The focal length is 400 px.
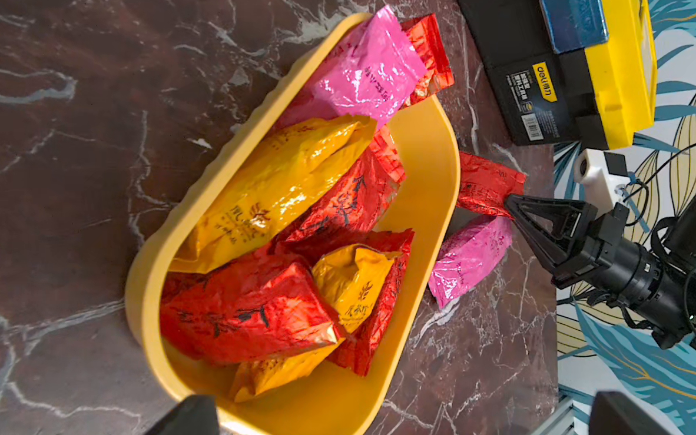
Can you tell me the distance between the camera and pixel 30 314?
201 millimetres

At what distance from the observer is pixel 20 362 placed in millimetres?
199

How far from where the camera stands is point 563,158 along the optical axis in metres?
0.72

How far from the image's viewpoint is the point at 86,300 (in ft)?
0.70

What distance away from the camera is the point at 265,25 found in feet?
0.92

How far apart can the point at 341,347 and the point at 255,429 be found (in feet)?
0.30

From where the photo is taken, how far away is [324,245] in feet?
0.84

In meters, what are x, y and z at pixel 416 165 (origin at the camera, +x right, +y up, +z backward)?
(0.062, 0.044, -0.345)

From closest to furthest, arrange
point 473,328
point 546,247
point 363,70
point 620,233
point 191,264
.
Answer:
point 191,264 → point 363,70 → point 620,233 → point 546,247 → point 473,328

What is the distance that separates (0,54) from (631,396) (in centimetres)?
84.8

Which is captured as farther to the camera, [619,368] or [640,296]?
[619,368]

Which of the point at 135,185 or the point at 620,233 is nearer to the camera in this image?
the point at 135,185

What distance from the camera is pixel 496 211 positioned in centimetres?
40.9

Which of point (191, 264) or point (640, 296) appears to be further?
point (640, 296)

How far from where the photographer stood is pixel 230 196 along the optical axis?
0.19 meters

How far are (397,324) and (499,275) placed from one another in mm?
294

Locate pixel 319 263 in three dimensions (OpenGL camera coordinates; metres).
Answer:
(-0.014, -0.024, -0.232)

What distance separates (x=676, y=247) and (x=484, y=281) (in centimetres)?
20.9

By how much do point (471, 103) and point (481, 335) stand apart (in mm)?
272

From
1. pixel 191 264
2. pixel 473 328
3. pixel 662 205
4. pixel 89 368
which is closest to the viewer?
pixel 191 264

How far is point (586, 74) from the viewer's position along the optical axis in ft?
1.36

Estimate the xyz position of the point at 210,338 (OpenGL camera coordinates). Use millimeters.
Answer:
(-63, -53, -203)

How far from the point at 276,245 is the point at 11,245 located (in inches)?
4.49
